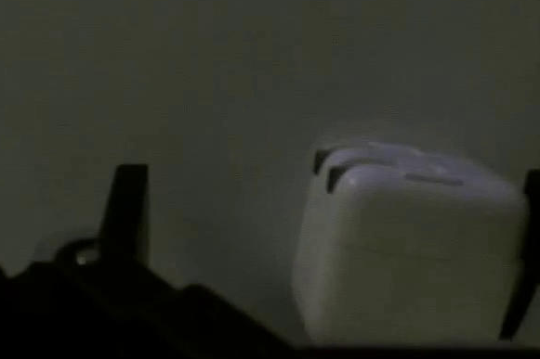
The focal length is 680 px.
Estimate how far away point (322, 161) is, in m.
0.18
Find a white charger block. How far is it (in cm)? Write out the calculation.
Position in the image: (404, 271)
Endpoints: (300, 234), (517, 270)
Apparent size = sqrt((517 - 300)**2 + (270 - 234)**2) = 220 px
Physical size ~ 5.3 cm
Depth = focal length * physical size / apparent size = 680 * 5.3 / 220 = 16.4 cm
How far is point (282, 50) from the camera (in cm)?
17.4
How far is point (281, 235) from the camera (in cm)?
18.6
